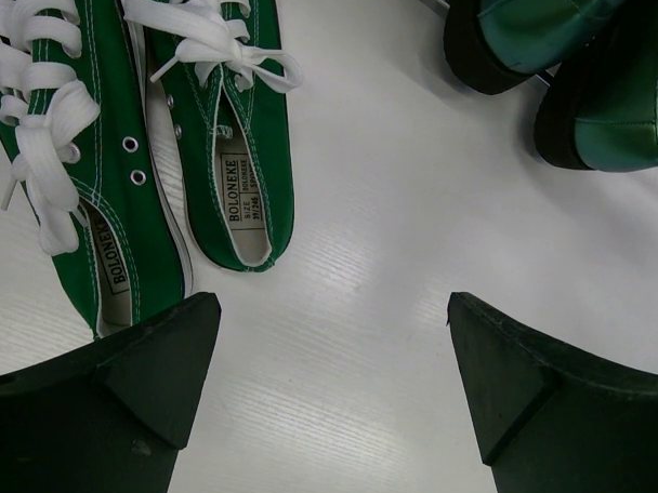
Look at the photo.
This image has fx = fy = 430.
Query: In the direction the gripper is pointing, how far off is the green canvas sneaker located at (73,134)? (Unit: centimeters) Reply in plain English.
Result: Roughly 6.9 centimetres.
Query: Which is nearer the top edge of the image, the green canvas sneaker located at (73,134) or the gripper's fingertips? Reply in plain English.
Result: The green canvas sneaker located at (73,134) is closer to the top edge than the gripper's fingertips.
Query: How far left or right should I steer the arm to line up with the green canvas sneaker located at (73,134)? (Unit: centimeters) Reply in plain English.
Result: Something like 11.0 centimetres to the left.
